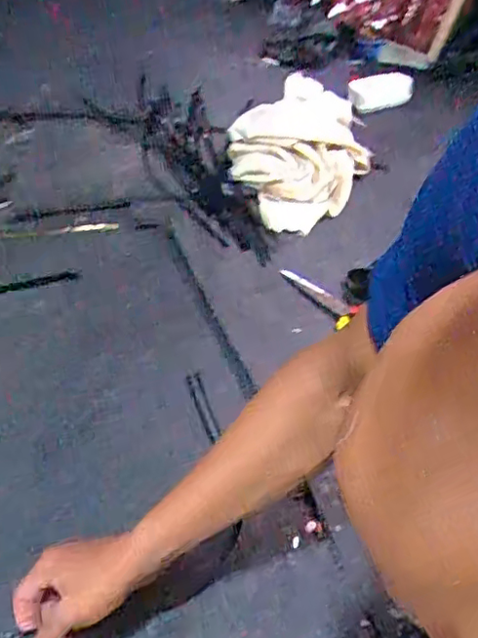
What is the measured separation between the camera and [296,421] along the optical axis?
0.46 m

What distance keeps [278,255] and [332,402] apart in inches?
19.83

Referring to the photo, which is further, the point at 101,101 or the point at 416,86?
the point at 416,86

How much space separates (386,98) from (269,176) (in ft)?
1.20

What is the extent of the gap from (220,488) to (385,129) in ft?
2.86

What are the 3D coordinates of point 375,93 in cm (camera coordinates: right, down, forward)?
(27.4, -45.3, 118.3)

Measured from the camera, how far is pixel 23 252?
92.0cm

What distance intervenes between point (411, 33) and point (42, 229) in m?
0.90

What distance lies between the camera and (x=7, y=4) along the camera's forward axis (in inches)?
24.19

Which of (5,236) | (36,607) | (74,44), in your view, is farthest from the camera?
(5,236)

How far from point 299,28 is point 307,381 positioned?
108.7 cm

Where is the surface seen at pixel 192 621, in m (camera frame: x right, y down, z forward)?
(-0.045, 0.294, 0.570)

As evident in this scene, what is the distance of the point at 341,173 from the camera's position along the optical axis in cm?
103.3

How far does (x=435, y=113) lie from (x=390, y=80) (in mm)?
122

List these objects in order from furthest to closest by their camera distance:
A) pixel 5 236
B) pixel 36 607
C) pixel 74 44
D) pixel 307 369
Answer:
1. pixel 5 236
2. pixel 74 44
3. pixel 36 607
4. pixel 307 369

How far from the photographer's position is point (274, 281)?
89.5 centimetres

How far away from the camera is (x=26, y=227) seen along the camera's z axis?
0.92 meters

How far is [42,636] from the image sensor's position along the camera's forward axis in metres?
0.51

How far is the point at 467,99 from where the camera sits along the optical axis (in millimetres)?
1209

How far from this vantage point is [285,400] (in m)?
0.46

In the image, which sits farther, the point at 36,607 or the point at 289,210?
the point at 289,210

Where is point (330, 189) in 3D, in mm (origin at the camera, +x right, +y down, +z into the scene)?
(159, -224, 1022)

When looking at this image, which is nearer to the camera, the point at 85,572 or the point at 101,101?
the point at 85,572
